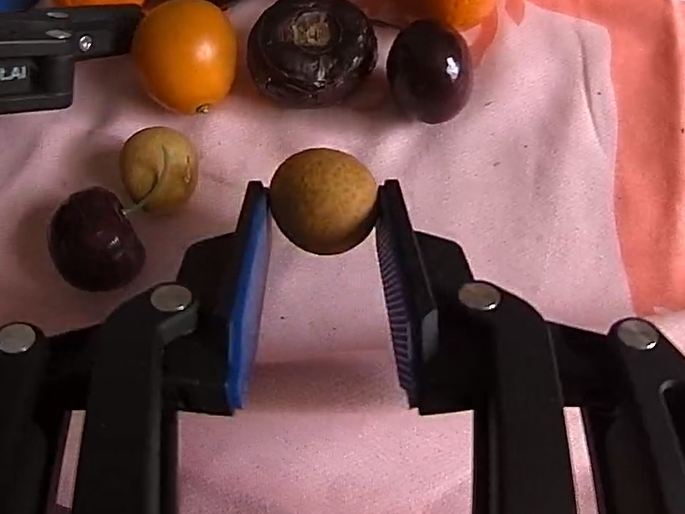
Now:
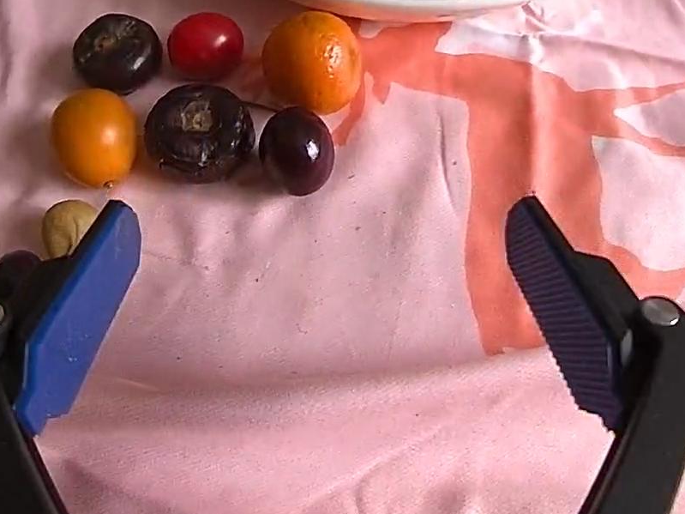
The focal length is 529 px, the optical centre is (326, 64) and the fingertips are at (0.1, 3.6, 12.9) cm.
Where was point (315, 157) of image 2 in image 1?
[455, 77]
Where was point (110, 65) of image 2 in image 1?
out of view
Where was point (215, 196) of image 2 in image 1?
[330, 123]
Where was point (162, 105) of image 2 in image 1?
[268, 17]
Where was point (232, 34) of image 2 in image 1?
out of view
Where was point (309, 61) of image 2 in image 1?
out of view
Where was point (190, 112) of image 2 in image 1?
[303, 25]
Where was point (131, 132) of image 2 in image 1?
[232, 48]
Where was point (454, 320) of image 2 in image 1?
[603, 275]
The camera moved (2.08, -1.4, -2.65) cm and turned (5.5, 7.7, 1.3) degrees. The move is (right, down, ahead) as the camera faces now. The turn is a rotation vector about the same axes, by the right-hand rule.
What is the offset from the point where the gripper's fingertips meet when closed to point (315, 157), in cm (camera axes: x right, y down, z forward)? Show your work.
Match in image 1: (455, 77)
Lens distortion: small
Without the rotation = (455, 77) rotated by (-5.5, -7.7, -1.3) degrees = (383, 125)
Disparity in x = 383 - 315 = 68 px
Pixels from centre = 383 - 326 = 57 px
Depth = (focal length * move right - pixels from centre * move ahead) / disparity = (529 * 2.08 - 57 * (-2.65)) / 68 = (1100.32 - (-151.05)) / 68 = 1251.37 / 68 = 18.4 cm
Right of the camera = (x - centre x) * depth / focal length = (315 - 326) * 18.4 / 529 = -0.4 cm
Down from the camera = (y - centre y) * depth / focal length = (157 - 64) * 18.4 / 529 = 3.2 cm
Offset = (right, down, depth) - fingertips = (-0.4, 3.2, 18.4) - (0.1, 3.6, 12.9) = (-0.5, -0.4, 5.5) cm
Would the fingertips close on that exact spot? no
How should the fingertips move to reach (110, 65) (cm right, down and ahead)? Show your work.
Match in image 1: out of view, so can't triangulate
Depth: about 21.0 cm
Right of the camera: about -9.1 cm
Down from the camera: about 0.1 cm
Offset = (right, down, depth) - fingertips = (-9.1, 0.1, 21.0) - (0.1, 3.6, 12.9) = (-9.2, -3.5, 8.1) cm
Would the fingertips close on that exact spot? no
